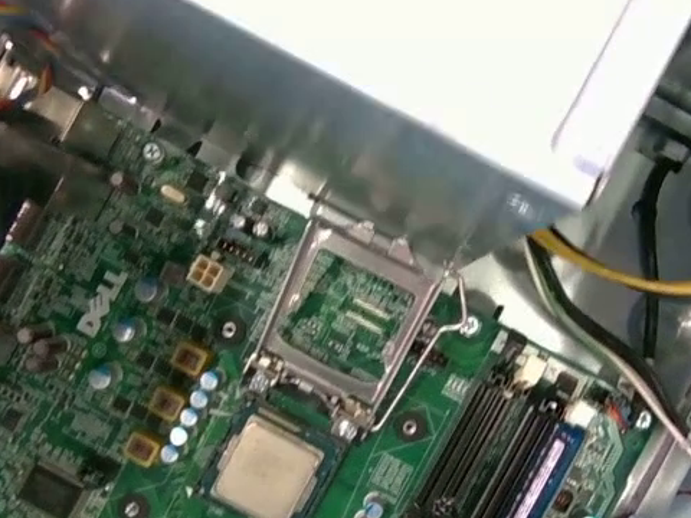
<question>How wide should I open the fingers to get around the metal socket bracket located at (354, 245)? Roughly is fine.</question>
<answer>5 cm</answer>
<question>How far is the green motherboard located at (143, 461) from where the picture was taken? Roughly is fine.</question>
<answer>20 cm</answer>
